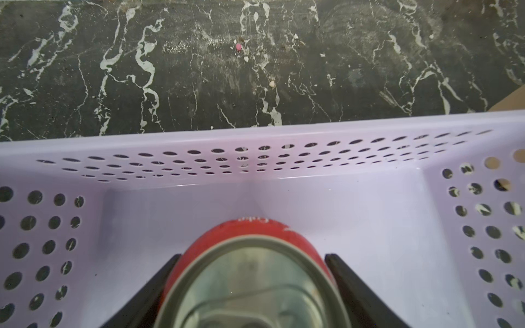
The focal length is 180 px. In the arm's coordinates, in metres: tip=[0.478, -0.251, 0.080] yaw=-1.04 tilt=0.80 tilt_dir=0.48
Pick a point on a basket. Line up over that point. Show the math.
Basket: at (402, 194)
Spot straight below the gripper: (253, 248)
Offset right in the picture ≈ 0.142 m
Offset up in the picture ≈ 0.044 m
Picture right, in the arm's axes = (cos(yaw), sin(yaw)) = (cos(-1.04), sin(-1.04)) = (0.506, -0.862)
Picture up, in the arm's axes = (-sin(yaw), cos(yaw)) = (0.862, 0.506)
Move = offset right × picture right + offset up × picture up = 0.142 × (0.506, -0.862) + 0.044 × (0.862, 0.506) = (0.110, -0.100) m
Goal = tip + move = (0.478, -0.251) + (0.110, -0.100) = (0.588, -0.351) m
Distance to move = √(0.110² + (-0.100)²) = 0.149 m
Already lined up (within 0.02 m)? 0.149 ≥ 0.02, so no
